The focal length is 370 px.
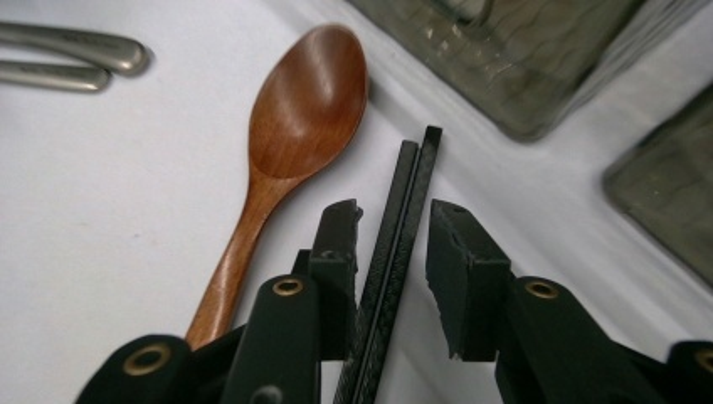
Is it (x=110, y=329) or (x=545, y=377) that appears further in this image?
(x=110, y=329)

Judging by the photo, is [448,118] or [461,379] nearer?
[461,379]

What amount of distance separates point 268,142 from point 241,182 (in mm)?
20

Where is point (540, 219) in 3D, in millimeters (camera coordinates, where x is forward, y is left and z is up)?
(126, -64, -6)

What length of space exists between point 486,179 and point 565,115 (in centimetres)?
3.7

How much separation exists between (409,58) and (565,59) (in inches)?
2.71

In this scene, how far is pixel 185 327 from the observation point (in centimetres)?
11.9

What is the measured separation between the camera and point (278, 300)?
6.6 cm

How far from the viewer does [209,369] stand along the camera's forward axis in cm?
6.2

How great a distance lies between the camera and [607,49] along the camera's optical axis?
100 mm

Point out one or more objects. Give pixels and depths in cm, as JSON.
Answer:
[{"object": "wooden spoon", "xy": [295, 133], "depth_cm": 12.9}, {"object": "black chopsticks", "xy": [402, 209], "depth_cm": 11.6}]

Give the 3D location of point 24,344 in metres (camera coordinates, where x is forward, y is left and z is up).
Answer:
(0.120, 0.110, -0.047)

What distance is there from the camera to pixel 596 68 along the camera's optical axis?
10.7cm

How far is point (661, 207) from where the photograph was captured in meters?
0.109

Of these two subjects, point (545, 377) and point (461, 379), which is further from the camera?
point (461, 379)

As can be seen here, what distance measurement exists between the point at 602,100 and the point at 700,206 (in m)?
0.060

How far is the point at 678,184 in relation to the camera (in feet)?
0.330

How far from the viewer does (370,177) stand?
0.447ft
